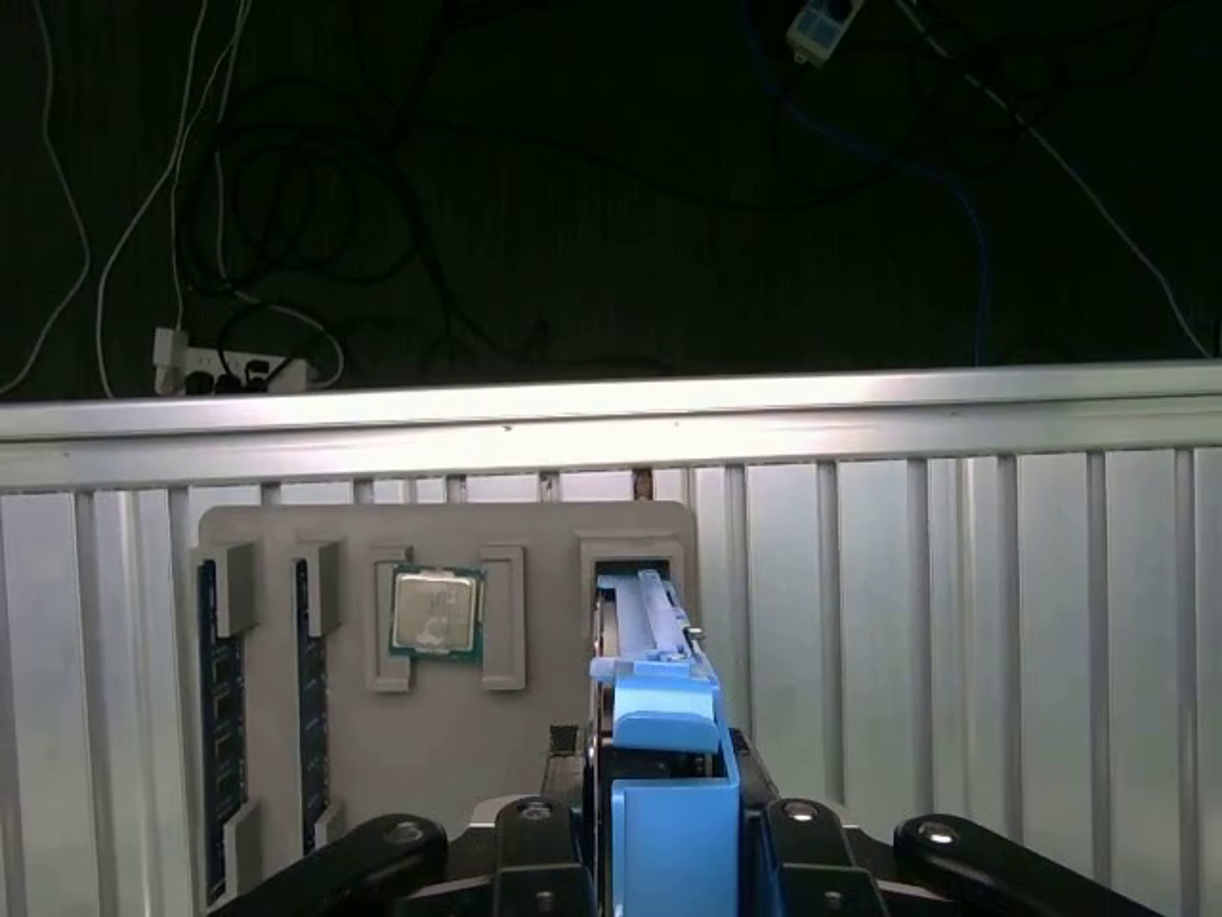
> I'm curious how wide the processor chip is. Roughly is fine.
About 4 centimeters
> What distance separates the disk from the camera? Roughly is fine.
About 13 centimeters
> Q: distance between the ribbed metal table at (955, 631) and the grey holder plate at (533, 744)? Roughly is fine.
About 19 centimeters
